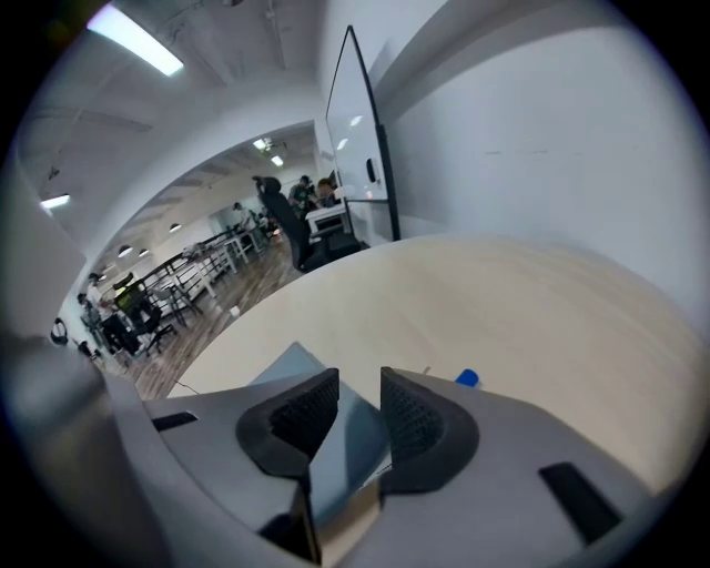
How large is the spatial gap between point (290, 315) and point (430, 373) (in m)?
0.24

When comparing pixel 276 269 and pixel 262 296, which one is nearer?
pixel 262 296

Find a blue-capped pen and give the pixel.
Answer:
(467, 379)

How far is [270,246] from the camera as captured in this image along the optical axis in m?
5.34

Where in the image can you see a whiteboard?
(359, 122)

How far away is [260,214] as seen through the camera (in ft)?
16.26

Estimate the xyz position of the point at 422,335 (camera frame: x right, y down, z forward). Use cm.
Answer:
(7.7, 6.0, 18.5)

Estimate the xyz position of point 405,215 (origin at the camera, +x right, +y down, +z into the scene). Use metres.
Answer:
(0.395, -0.561, 1.270)

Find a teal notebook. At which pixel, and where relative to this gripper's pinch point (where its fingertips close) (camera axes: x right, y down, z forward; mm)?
(292, 364), offset (-65, 36, 64)

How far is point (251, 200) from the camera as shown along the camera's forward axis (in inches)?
182.63

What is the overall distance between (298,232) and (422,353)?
1.41m

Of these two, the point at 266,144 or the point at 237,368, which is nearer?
the point at 237,368

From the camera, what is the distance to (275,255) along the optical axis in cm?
411.2

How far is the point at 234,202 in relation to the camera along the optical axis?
448.9 centimetres

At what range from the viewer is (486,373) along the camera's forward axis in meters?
0.12

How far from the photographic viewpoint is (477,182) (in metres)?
0.56

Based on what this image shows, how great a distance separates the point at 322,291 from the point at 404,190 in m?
1.18

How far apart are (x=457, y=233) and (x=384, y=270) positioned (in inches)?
11.55

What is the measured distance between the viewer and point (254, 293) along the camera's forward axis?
95.42 inches

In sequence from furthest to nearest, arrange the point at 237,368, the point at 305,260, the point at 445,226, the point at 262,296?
the point at 262,296, the point at 305,260, the point at 445,226, the point at 237,368
